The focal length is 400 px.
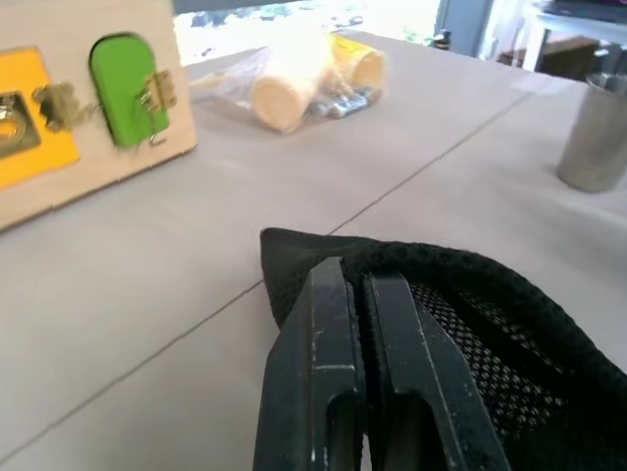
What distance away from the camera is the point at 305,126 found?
394mm

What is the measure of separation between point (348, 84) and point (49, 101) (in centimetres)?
27.5

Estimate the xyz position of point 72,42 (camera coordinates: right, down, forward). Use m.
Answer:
(-0.135, -0.108, 0.219)

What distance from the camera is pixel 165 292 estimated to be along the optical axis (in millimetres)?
219

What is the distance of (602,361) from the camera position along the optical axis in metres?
0.090

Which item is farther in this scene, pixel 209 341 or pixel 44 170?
pixel 44 170

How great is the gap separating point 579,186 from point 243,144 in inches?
11.21

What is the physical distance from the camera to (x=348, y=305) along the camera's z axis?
0.070m

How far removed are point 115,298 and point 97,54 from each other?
144 mm

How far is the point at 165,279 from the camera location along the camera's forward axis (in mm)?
227

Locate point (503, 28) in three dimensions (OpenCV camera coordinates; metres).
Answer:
(0.674, -0.733, 1.394)

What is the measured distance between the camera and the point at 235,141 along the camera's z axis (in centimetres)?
36.4

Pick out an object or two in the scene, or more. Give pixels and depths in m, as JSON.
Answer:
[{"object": "pouch", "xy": [512, 338], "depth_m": 0.096}]

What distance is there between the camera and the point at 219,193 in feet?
0.969

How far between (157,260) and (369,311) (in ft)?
0.653

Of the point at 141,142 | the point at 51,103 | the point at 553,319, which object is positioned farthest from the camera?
the point at 141,142

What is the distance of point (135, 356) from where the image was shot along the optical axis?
186 mm

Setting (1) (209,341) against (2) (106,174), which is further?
(2) (106,174)
